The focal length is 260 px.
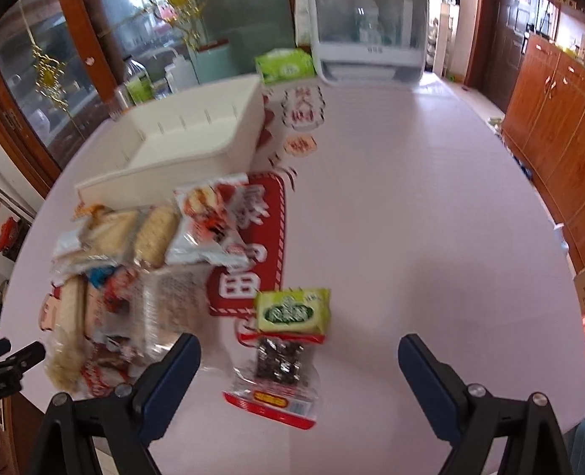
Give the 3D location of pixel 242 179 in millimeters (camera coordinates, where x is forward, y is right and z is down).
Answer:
(299, -59, -70)

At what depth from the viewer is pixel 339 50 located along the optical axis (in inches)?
16.87

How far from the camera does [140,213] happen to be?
34.5 cm

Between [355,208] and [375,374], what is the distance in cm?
19.2

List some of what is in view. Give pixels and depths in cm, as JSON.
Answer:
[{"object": "dark red-edged packet", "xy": [279, 374], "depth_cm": 19.4}, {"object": "green packet", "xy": [291, 313], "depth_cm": 22.5}]

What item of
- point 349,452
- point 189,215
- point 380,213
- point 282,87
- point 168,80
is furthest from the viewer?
point 168,80

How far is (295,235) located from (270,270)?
51 millimetres

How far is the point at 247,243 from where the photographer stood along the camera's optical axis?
0.297 meters

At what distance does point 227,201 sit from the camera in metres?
0.281

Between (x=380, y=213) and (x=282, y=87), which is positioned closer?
(x=380, y=213)

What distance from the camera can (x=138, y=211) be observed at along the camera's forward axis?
34.2 centimetres

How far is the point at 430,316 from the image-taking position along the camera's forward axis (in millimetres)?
222

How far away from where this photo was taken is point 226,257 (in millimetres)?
266

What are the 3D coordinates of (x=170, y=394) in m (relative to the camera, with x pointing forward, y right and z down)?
(0.074, -0.046, 0.057)

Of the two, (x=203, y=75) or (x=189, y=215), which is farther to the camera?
(x=203, y=75)

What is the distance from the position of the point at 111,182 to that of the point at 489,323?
0.511 meters

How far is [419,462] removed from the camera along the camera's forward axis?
0.142 metres

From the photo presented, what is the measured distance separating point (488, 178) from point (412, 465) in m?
0.407
